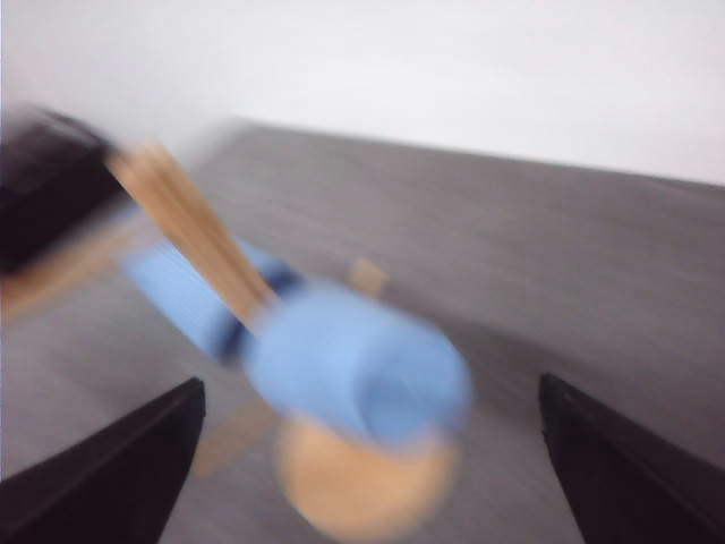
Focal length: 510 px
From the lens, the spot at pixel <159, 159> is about 8.9 inches away.
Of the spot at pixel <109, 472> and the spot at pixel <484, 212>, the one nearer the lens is the spot at pixel <109, 472>.
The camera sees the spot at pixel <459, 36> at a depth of 23.3 inches.
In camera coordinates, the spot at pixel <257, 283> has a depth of 11.8 inches.
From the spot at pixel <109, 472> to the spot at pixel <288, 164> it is 29.2 inches.
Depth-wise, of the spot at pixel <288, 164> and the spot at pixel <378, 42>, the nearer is the spot at pixel <378, 42>.
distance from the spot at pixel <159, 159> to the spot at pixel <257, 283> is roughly 3.8 inches
